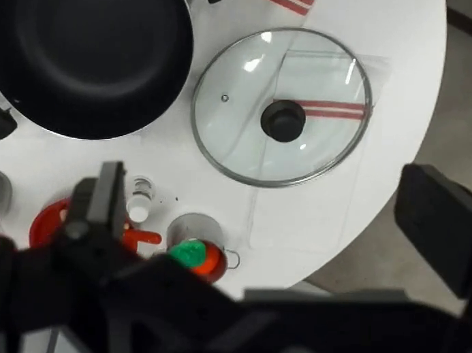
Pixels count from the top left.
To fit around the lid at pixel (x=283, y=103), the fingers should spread 251 mm.
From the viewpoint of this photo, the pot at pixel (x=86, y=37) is 674 mm away.
